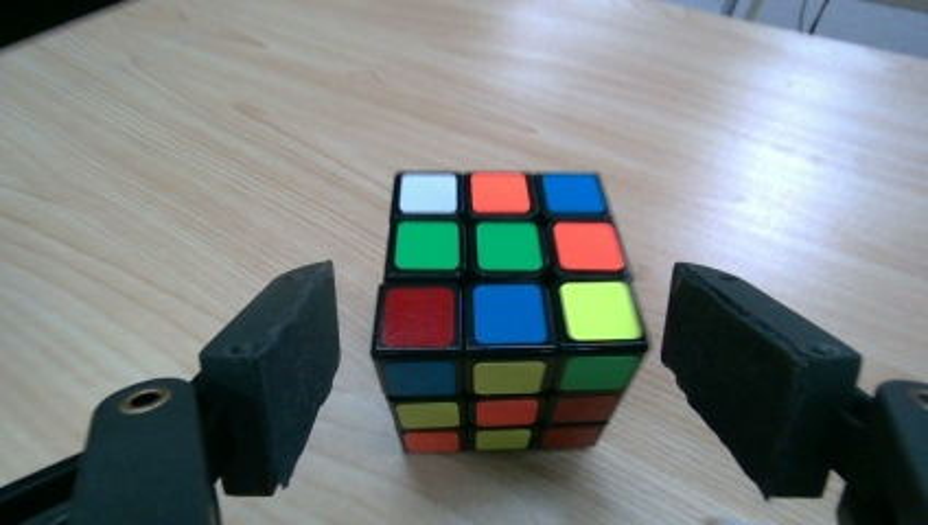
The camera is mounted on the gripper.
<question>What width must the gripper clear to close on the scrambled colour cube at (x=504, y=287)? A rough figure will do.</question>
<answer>roughly 52 millimeters</answer>
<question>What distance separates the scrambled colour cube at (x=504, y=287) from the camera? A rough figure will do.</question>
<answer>roughly 90 millimeters</answer>
